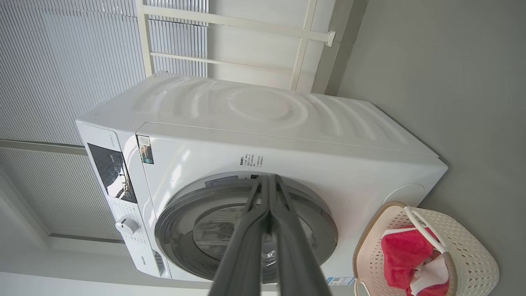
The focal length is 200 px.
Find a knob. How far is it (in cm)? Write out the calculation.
Pixel: (126, 226)
Endpoints: (118, 220), (134, 231)
Apparent span = √((134 − 118)² + (231 − 220)²) = 19 px
True span ≈ 4.9 cm
Distance = focal length × true span / apparent span = 200 × 4.9 / 19 = 51.6 cm
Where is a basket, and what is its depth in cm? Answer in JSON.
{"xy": [470, 261], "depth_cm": 30.5}
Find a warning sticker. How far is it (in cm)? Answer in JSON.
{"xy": [143, 140], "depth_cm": 39.0}
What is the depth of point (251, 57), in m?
1.121
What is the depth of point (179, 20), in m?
1.026
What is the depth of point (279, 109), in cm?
55.7
